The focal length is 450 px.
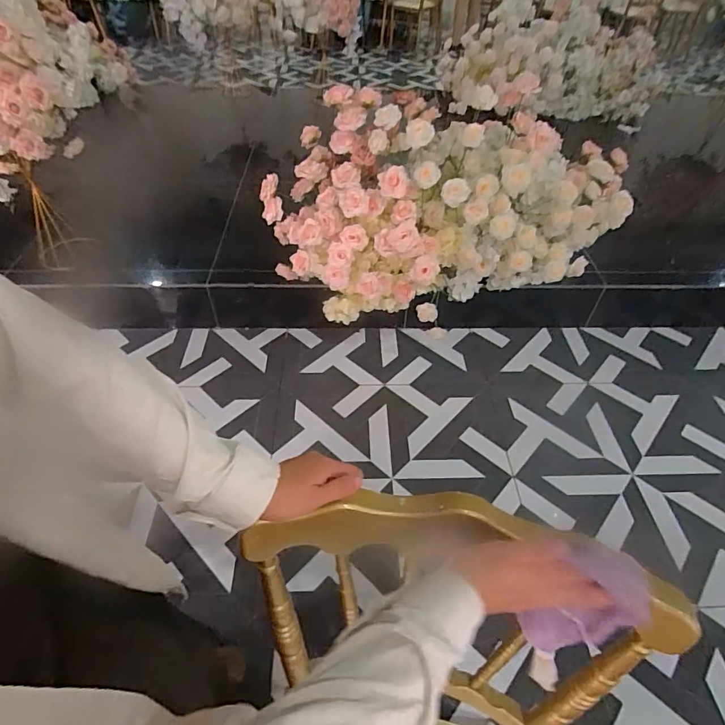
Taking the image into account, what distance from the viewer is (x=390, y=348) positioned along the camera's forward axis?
186.7 cm

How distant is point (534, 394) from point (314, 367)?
2.850ft

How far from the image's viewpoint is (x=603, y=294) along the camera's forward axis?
2.10m

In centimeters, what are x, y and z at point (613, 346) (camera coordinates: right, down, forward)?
(116.4, -7.2, 209.5)

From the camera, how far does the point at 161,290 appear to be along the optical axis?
174.9cm

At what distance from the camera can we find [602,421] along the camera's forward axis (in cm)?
171.5

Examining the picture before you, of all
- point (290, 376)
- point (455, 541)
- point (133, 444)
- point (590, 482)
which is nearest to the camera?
point (133, 444)

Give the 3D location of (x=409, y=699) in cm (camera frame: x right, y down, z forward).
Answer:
(3.3, 23.4, 31.4)

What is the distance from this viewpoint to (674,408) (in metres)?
1.80

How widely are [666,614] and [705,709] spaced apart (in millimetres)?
1116

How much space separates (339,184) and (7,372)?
139.2 cm

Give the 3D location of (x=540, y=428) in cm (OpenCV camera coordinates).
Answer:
(65.0, 24.1, 164.5)

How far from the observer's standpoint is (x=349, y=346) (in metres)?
1.85

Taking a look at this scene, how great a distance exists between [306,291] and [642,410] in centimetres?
141.3

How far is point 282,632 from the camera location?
540 millimetres

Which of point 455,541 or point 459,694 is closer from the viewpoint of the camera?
point 455,541

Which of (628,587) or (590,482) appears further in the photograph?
(590,482)

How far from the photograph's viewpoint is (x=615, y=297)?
7.248ft

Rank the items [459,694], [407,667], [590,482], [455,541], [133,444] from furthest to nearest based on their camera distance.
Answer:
[590,482] → [459,694] → [455,541] → [133,444] → [407,667]

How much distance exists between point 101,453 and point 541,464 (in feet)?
4.76

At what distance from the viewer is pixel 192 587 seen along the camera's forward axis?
3.933 feet

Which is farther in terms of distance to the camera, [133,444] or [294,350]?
[294,350]

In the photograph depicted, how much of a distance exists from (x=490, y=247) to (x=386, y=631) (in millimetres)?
1471
